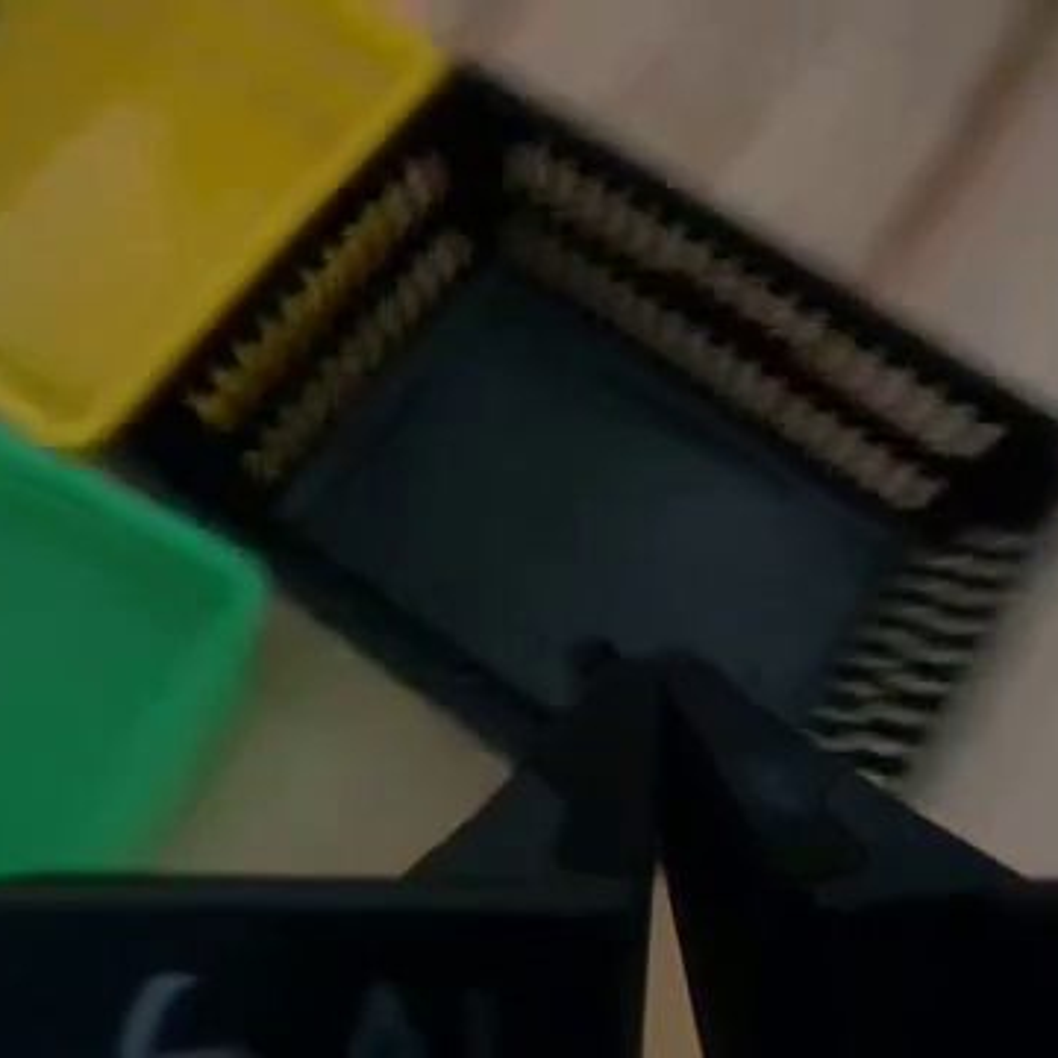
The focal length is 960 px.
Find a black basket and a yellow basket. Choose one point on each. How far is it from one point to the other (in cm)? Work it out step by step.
Black basket: pixel (562, 436), depth ≈ 23.1 cm
Yellow basket: pixel (33, 166), depth ≈ 24.4 cm
Difference in the image plane ≈ 15.5 cm
Depth difference = 24.4 - 23.1 = 1.3 cm
Straight-line distance = √(difference in the image plane² + depth difference²) = √(15.5² + 1.3²) = 15.6 cm
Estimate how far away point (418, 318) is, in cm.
23.6
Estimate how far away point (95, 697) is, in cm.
20.9
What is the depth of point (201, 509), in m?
0.18
